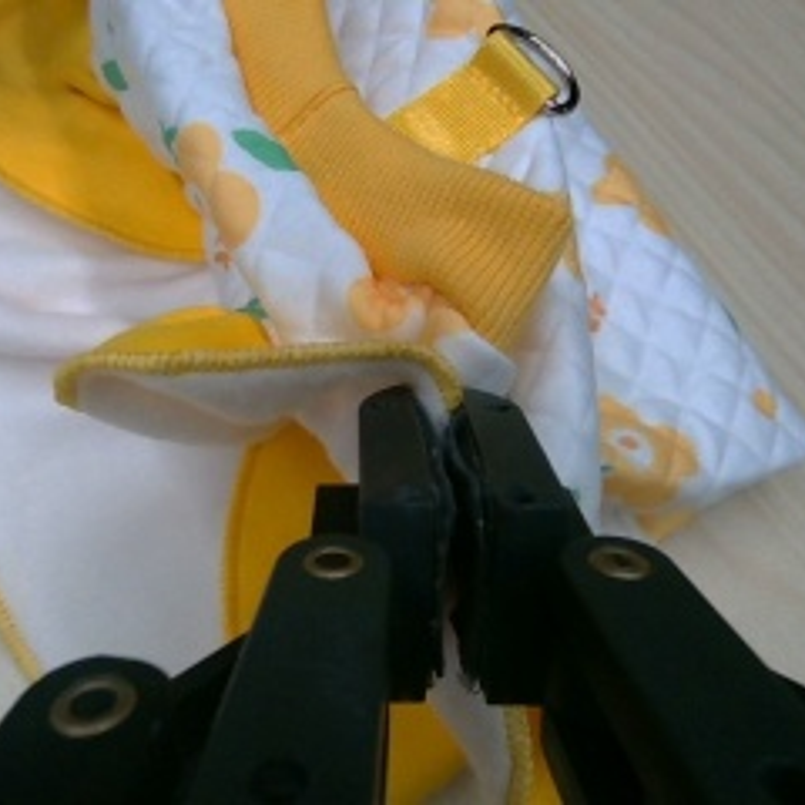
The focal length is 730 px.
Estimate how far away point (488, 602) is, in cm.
7.4
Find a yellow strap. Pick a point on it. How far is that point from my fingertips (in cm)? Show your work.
Where the fingertips would meet: pixel (428, 444), depth ≈ 11.2 cm
Yellow strap: pixel (477, 109), depth ≈ 15.5 cm
Forward = object depth − fingertip depth = 15.5 − 11.2 = 4.3 cm
Right of the fingertips ≈ 1.4 cm
Down from the fingertips ≈ -6.9 cm
Straight-line distance = √(forward² + right² + down²) = √(4.3² + 1.4² + (-6.9)²) = 8.2 cm
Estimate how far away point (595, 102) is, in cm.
22.2
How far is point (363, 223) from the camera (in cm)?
9.8
